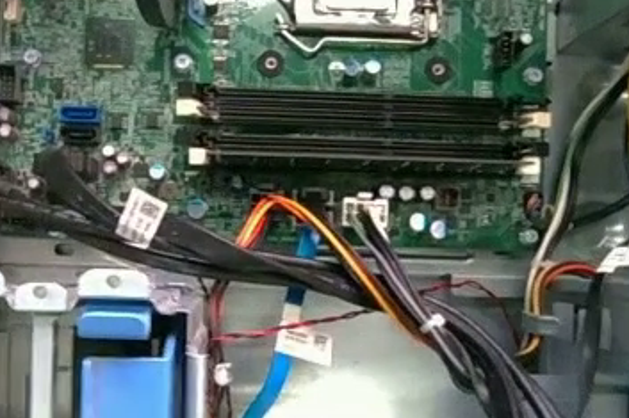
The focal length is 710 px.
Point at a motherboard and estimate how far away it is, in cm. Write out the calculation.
Location: (246, 16)
Edge pixels: (0, 26), (546, 46)
Apparent span = √((546 - 0)² + (46 - 26)²) = 546 px
Actual span ≈ 24.3 cm
Depth = focal length × actual span / apparent span = 710 × 24.3 / 546 = 31.6 cm
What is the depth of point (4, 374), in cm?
32.3
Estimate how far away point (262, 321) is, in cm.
31.7
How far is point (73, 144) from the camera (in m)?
0.308
